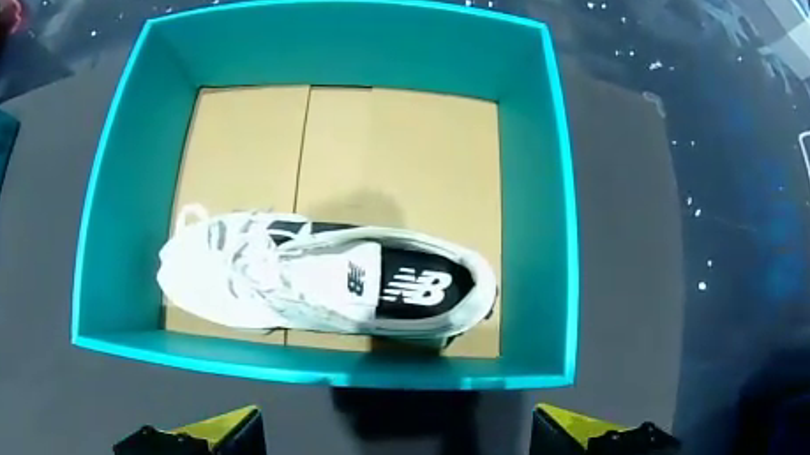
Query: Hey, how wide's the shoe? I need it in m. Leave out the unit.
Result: 0.078
